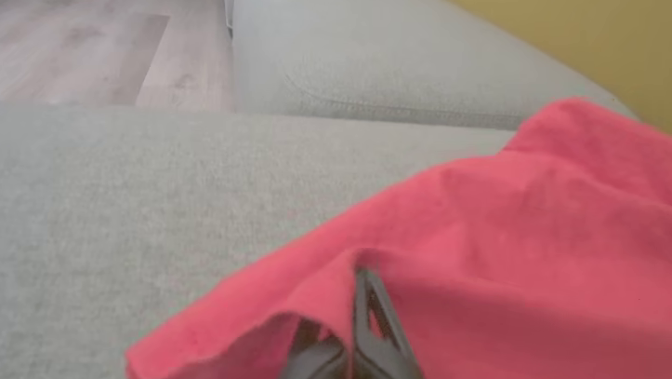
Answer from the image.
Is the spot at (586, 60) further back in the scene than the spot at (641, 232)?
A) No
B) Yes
B

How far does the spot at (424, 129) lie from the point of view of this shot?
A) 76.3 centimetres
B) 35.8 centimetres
B

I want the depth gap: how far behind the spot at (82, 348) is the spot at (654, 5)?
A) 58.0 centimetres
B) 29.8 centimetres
A

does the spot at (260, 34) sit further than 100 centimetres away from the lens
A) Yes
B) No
B

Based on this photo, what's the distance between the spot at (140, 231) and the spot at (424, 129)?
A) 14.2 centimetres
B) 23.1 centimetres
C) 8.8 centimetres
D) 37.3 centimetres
B

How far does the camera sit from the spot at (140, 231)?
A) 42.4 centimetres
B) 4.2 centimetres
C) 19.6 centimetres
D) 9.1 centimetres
C

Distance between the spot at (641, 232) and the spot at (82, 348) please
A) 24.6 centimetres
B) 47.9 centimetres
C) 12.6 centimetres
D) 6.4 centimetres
A

